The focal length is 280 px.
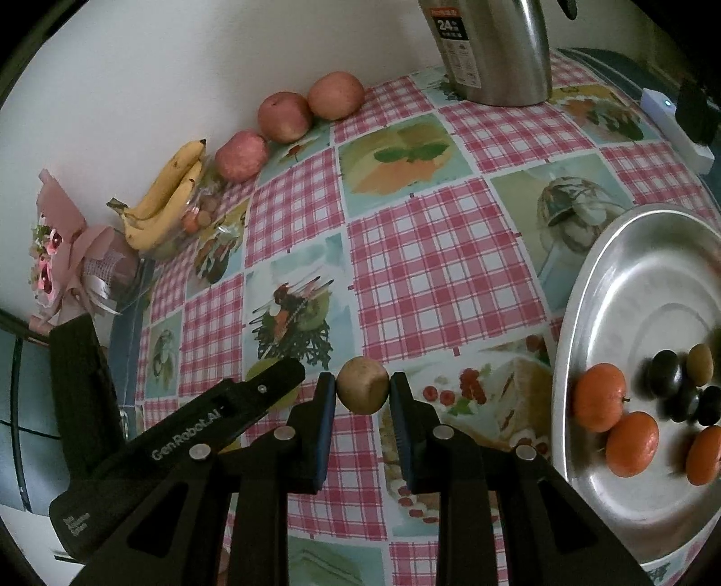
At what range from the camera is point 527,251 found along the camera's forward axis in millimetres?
155

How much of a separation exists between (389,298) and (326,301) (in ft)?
0.169

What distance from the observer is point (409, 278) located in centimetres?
18.7

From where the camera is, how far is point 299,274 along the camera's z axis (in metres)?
0.235

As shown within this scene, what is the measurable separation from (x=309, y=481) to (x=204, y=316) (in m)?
0.281

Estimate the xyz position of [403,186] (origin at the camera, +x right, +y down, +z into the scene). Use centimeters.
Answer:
(3.7, -10.3, 21.4)

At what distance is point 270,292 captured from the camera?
245 mm

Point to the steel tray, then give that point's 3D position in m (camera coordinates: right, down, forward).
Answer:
[586, 315], at (0.121, 0.003, 0.112)

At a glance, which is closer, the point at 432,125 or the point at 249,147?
the point at 432,125

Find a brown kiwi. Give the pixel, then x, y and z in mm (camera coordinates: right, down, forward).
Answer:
(362, 390), at (1, 32, 108)

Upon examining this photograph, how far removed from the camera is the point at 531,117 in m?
0.179

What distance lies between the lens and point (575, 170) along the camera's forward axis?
149 mm

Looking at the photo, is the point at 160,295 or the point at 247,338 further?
the point at 160,295

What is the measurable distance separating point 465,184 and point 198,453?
230mm

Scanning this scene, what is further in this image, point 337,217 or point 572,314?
point 337,217

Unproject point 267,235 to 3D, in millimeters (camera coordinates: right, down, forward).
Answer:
(-96, -78, 271)

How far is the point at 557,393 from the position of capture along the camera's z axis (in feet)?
0.328

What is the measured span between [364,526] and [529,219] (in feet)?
0.782

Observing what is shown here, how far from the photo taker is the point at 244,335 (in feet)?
0.802
